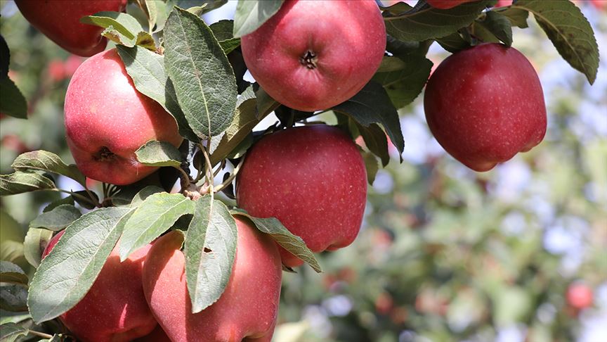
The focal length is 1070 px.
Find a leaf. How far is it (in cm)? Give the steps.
Pixel: (199, 74)
Endpoints: (177, 8), (218, 134)
Size in pixels = sqrt((218 - 177)**2 + (134 - 8)**2) = 133 px
Real size ~ 7.6 cm
Distance from the camera = focal length * real size / size in pixels = 1070 * 7.6 / 133 = 61.1 cm
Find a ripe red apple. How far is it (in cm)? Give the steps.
Pixel: (306, 186)
Endpoints: (253, 146), (360, 225)
Size in pixels = sqrt((360 - 253)**2 + (225 - 146)**2) = 133 px
Real size ~ 8.0 cm
Distance from the camera = focal length * real size / size in pixels = 1070 * 8.0 / 133 = 64.4 cm
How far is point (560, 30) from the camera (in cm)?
71.4
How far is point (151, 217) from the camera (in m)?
0.580
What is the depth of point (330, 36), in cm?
57.4
